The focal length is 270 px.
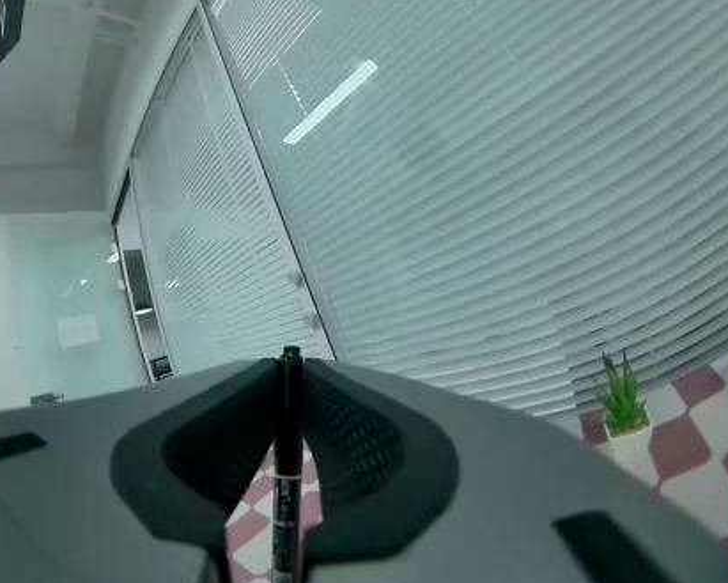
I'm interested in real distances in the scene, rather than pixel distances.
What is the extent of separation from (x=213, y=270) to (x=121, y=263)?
1.729m

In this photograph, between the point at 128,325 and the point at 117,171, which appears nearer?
the point at 117,171

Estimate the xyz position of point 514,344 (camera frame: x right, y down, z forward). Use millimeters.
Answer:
(238, 89, 424)

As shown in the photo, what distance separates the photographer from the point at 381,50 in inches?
14.74

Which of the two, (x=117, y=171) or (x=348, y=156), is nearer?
(x=348, y=156)

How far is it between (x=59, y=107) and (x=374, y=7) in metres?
2.751

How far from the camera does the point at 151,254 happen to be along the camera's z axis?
1.095 metres

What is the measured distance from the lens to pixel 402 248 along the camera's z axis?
0.473 metres

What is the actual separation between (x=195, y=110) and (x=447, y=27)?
2.860 ft

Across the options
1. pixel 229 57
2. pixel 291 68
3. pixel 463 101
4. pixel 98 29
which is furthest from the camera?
pixel 98 29

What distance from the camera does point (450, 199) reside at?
412mm

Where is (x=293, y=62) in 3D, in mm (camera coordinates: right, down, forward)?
(-139, -524, 458)

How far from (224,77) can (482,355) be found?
95.2cm

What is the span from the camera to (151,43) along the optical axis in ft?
2.403

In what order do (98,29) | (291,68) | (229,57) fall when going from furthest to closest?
(98,29) > (229,57) > (291,68)

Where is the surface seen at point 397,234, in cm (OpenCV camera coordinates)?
(6.1, -9.8, 47.1)

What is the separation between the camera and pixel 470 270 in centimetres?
43.0

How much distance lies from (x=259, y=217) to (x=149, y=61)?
1312mm

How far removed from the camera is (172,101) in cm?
76.0

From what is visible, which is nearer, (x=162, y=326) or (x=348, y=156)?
(x=348, y=156)

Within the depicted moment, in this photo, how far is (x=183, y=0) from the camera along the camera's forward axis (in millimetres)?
545

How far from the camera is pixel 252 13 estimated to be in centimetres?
45.9

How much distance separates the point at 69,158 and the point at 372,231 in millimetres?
2976
